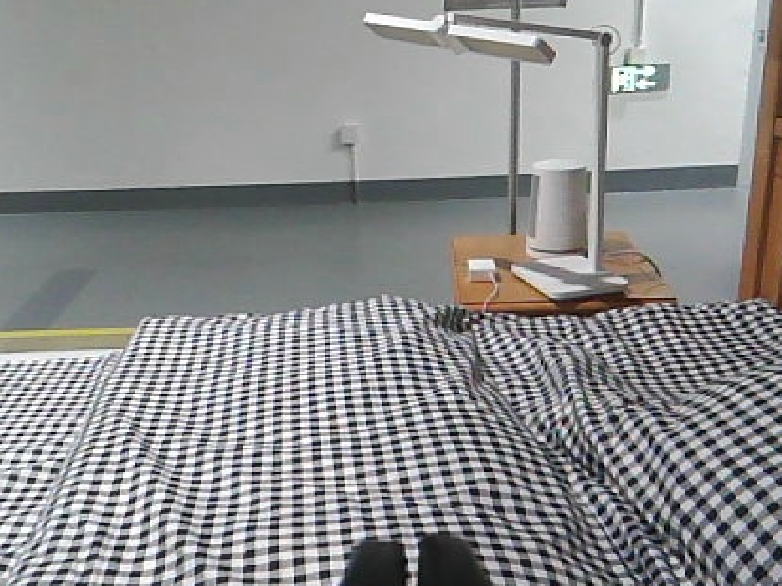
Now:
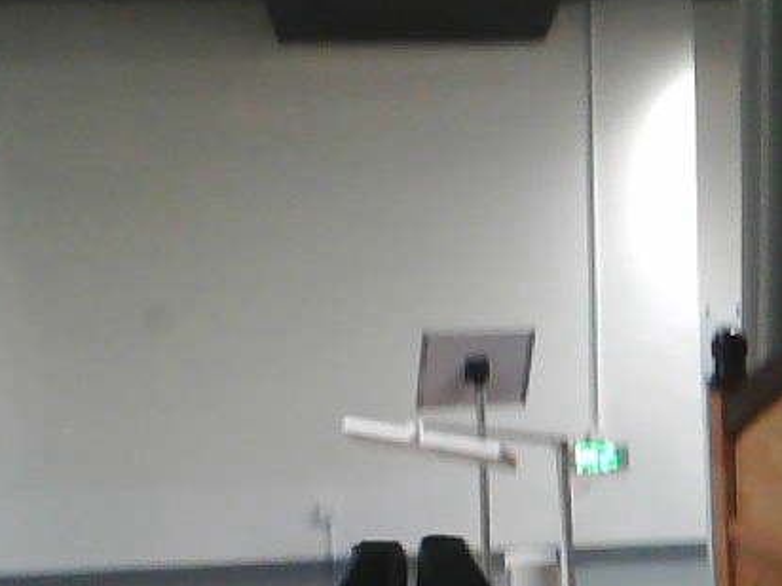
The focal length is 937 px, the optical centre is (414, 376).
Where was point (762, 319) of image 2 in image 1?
out of view
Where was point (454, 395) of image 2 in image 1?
out of view
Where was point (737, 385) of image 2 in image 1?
out of view
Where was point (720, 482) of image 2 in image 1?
[774, 75]
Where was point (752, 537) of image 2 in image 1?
out of view
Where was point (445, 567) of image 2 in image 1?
on the gripper
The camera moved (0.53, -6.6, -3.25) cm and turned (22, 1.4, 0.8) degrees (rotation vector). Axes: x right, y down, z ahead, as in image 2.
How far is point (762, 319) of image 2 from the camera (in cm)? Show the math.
Same point in image 1: out of view, so can't triangulate
Depth by eye ≈ 152.6 cm
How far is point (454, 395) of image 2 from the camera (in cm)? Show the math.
Same point in image 1: out of view, so can't triangulate
Depth by eye ≈ 242.2 cm
